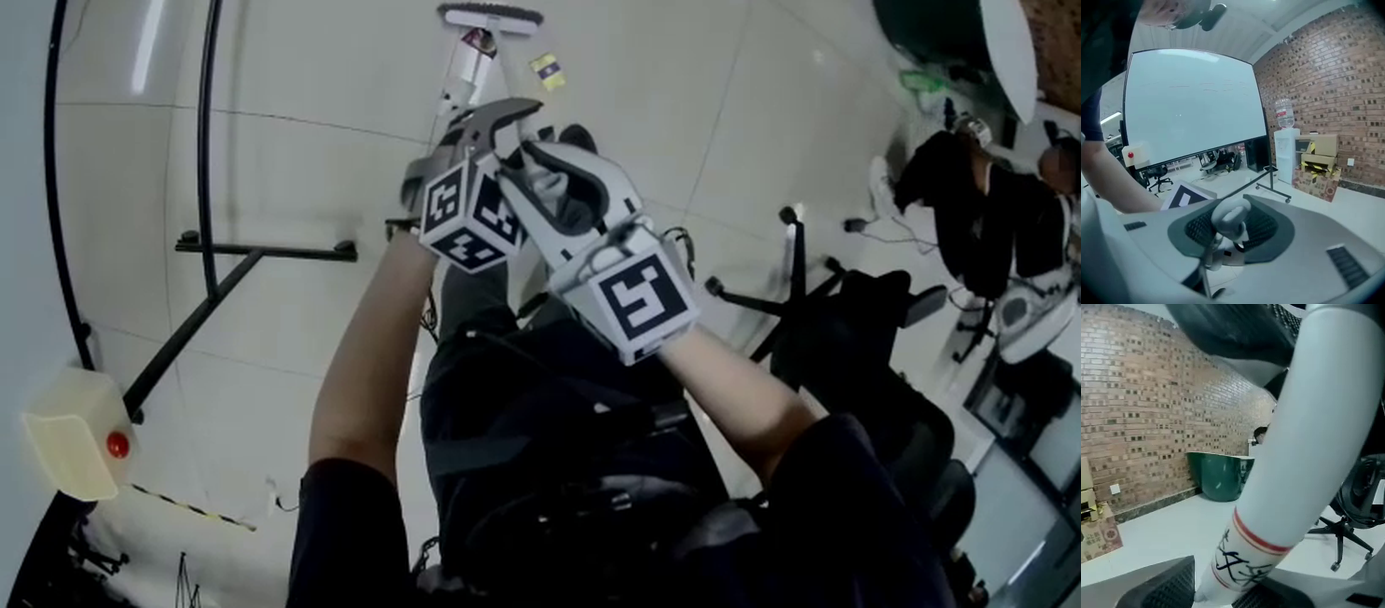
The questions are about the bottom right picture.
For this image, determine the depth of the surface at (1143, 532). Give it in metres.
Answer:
Looks like 1.021 m.
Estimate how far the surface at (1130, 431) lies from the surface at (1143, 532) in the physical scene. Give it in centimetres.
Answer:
That's roughly 103.5 cm.
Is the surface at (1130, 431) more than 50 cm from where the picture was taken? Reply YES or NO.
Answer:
YES
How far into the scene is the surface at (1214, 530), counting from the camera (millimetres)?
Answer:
The camera is 1181 mm from the surface at (1214, 530).
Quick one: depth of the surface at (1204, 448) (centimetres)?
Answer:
Maybe 217.2 cm.
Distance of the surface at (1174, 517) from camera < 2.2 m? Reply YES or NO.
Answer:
YES
